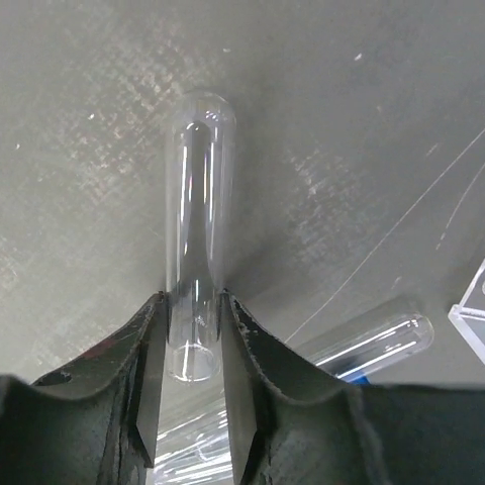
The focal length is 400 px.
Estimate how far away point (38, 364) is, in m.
0.174
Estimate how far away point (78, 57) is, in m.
0.115
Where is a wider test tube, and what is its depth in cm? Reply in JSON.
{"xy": [200, 135], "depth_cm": 12.2}
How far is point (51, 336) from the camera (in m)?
0.166
